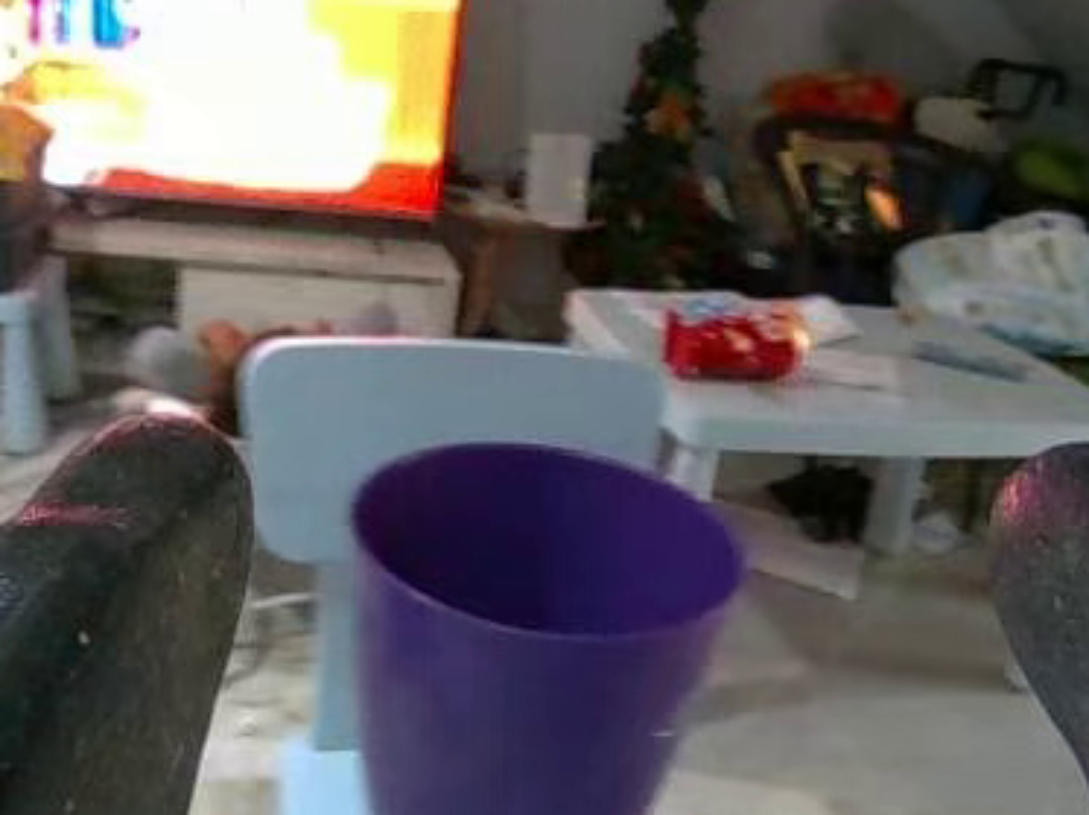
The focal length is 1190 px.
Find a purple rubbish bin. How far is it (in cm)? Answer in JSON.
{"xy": [541, 588], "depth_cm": 94.3}
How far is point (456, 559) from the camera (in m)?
0.918
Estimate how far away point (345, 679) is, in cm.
100.1
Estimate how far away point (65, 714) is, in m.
0.064
